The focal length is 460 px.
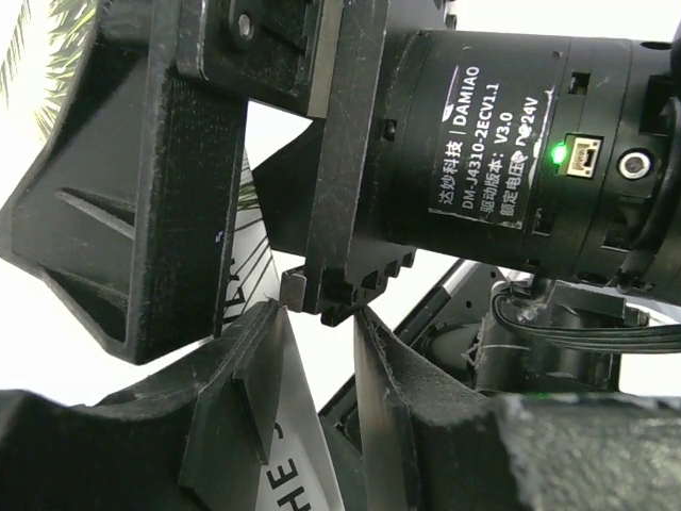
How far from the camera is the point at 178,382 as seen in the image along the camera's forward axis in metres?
0.081

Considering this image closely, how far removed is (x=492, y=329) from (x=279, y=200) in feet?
0.555

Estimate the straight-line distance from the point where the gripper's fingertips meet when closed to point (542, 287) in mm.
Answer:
149

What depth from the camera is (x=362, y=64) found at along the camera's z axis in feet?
0.313

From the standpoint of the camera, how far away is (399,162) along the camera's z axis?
10.5 centimetres

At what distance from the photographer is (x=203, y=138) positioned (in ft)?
0.282

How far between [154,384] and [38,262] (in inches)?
2.51

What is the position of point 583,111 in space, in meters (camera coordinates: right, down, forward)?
(0.048, -0.028, 0.092)

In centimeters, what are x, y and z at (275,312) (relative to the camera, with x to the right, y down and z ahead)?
(-1.8, 1.6, 12.8)

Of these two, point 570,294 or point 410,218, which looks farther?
point 570,294

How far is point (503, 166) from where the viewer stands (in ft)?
0.316

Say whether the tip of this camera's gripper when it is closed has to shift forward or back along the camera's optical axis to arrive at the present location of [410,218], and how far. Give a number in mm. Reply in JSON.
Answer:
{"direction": "back", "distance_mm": 38}

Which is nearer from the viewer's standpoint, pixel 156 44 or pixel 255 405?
pixel 156 44

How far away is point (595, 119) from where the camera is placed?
0.298ft

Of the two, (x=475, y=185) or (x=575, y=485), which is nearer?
(x=575, y=485)

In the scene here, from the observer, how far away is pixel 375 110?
0.097 meters

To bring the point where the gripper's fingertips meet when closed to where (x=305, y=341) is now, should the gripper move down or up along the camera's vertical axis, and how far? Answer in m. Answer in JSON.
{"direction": "down", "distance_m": 0.042}

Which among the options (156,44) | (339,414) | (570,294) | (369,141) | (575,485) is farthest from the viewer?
(339,414)

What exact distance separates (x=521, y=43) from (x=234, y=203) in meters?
0.072

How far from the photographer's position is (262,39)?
0.085 m

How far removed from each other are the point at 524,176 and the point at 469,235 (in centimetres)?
1.8

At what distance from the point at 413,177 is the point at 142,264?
60 mm

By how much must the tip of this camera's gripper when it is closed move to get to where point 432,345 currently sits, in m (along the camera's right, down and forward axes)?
(0.076, 0.048, 0.193)

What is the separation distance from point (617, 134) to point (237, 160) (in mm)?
75

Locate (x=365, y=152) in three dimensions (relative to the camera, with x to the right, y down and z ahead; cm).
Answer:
(0.5, -2.2, 9.7)

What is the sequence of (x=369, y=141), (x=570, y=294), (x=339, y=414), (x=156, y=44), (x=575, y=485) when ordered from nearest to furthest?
(x=575, y=485)
(x=156, y=44)
(x=369, y=141)
(x=570, y=294)
(x=339, y=414)

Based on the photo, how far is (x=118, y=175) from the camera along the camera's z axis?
4.07 inches
